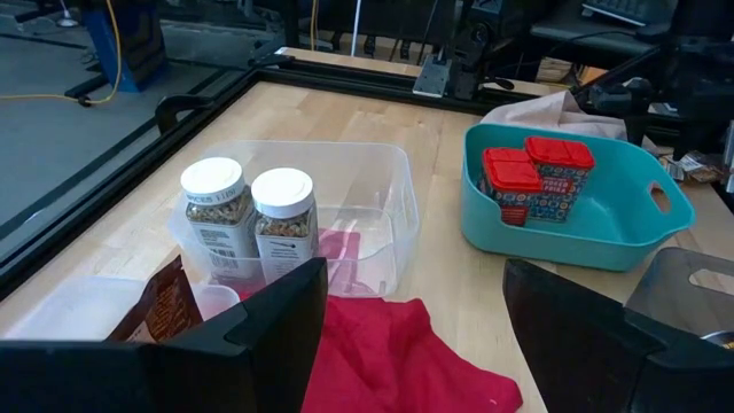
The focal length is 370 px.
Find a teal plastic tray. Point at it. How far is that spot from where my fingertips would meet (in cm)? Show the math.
Where the fingertips would meet: at (404, 275), depth ~ 11.0 cm
Teal plastic tray: at (615, 228), depth ~ 42.2 cm
Ahead = object depth - fingertip depth = 42.2 - 11.0 = 31.2 cm
Right of the fingertips ~ 27.1 cm
Down from the fingertips ~ 0.2 cm
Straight-line distance = sqrt(ahead**2 + right**2 + down**2) = sqrt(31.2**2 + 27.1**2 + 0.2**2) = 41.3 cm
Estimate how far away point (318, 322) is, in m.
0.095
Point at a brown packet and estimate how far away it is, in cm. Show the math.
Position in the image: (164, 314)
Edges: (118, 325), (191, 288)
Apparent size = sqrt((191 - 118)**2 + (325 - 288)**2) = 82 px
Real size ~ 4.5 cm
Depth = focal length * real size / apparent size = 370 * 4.5 / 82 = 20.3 cm
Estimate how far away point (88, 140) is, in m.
2.127
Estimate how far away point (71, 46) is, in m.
3.148
